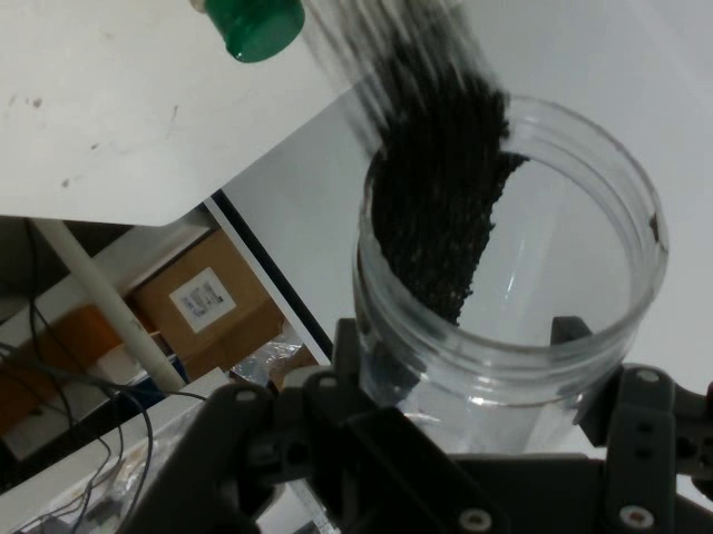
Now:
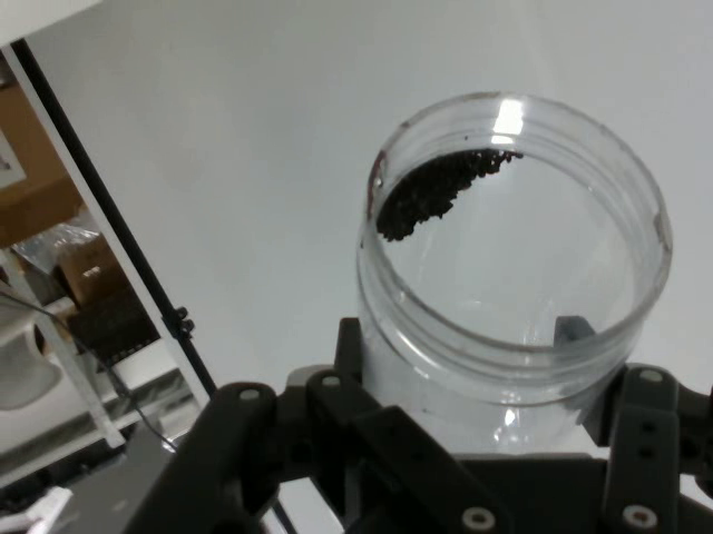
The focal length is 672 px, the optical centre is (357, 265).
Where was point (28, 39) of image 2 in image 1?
[224, 189]
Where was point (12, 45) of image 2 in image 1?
[212, 196]
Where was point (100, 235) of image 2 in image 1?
[302, 345]
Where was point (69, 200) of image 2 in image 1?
[273, 319]
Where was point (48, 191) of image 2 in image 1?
[255, 315]
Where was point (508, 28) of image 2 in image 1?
[660, 72]
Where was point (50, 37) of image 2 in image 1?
[241, 182]
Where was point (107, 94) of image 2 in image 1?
[292, 219]
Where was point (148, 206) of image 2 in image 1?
[340, 312]
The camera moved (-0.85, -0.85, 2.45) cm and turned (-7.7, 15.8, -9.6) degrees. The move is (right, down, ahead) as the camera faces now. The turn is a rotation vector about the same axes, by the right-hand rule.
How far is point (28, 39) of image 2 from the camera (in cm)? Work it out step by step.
Same point in image 1: (224, 189)
Lens distortion: small
Without the rotation = (224, 189) rotated by (7.7, -15.8, 9.6) degrees = (34, 42)
Disparity in x = 34 − 28 = 6 px, too small to triangulate
Depth ≈ 86.9 cm
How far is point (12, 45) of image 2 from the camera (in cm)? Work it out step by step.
Same point in image 1: (212, 196)
Lens distortion: small
Without the rotation = (212, 196) rotated by (7.7, -15.8, 9.6) degrees = (18, 47)
Disparity in x = 18 − 12 = 6 px, too small to triangulate
Depth ≈ 83.9 cm
